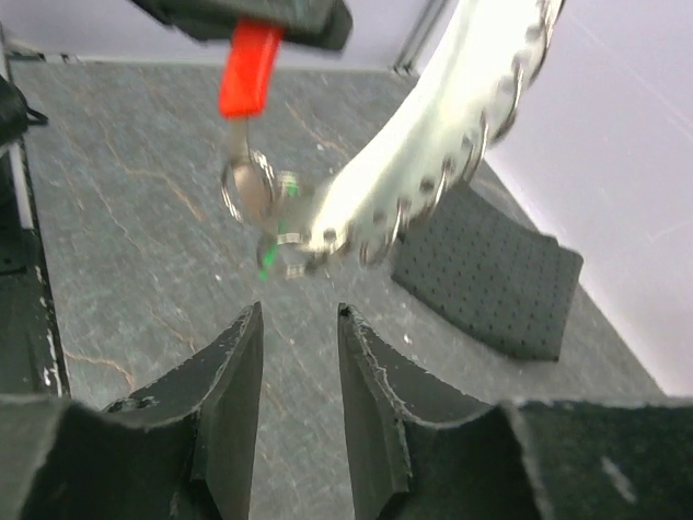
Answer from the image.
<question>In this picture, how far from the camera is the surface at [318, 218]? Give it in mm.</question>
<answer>142 mm</answer>
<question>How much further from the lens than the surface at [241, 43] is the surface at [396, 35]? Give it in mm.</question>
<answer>787 mm</answer>
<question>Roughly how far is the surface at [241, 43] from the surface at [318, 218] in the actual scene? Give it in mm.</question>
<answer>66 mm</answer>
